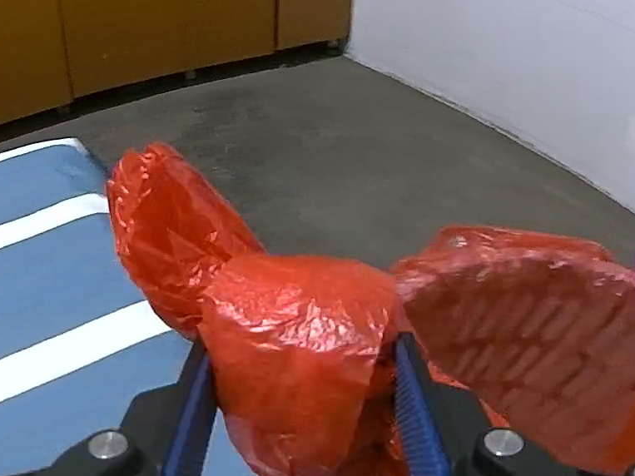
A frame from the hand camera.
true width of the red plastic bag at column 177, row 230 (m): 0.033
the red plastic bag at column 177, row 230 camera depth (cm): 11.4
